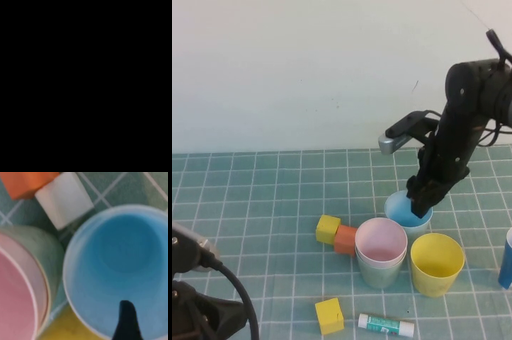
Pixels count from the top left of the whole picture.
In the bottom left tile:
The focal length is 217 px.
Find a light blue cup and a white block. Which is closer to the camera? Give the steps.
Light blue cup: at (132, 268), depth: about 19.7 cm
White block: at (65, 197), depth: about 16.8 cm
Compare the depths: 16.8 < 19.7
Closer: white block
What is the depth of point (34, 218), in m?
0.203
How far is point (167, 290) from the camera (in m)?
0.152
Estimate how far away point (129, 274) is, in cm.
19.5
